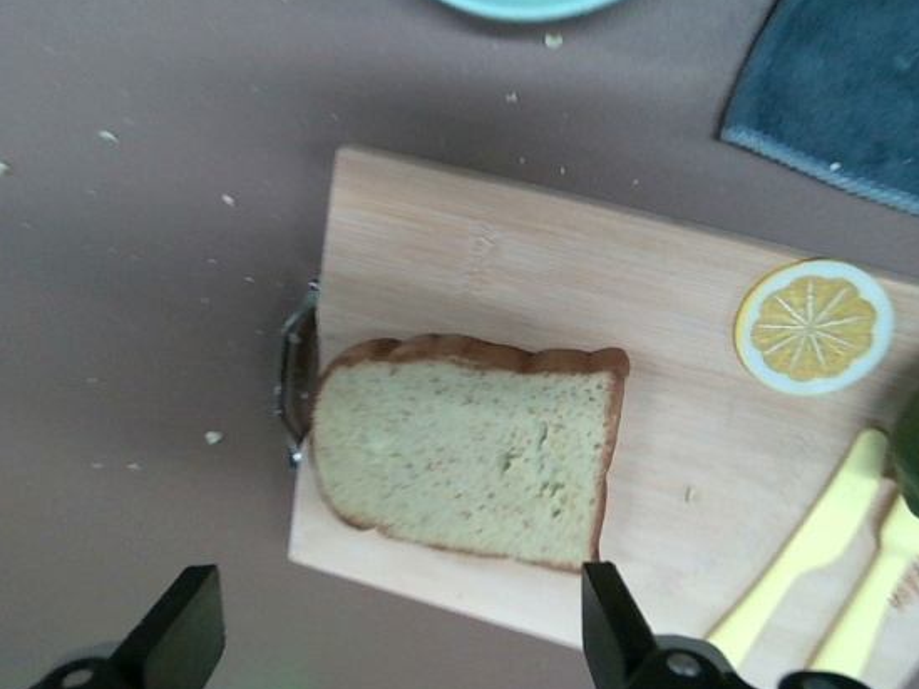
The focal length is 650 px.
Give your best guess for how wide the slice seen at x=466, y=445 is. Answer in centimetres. Approximately 13.7 centimetres.
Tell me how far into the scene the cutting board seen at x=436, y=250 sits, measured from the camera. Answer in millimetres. Approximately 280 millimetres.
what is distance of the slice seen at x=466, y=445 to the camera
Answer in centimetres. Roughly 29.7 centimetres from the viewpoint.
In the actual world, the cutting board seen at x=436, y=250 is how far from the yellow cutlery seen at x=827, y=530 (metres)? 0.220 metres or so.
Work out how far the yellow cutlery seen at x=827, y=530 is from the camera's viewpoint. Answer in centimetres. The yellow cutlery seen at x=827, y=530 sits about 29.4 centimetres away.
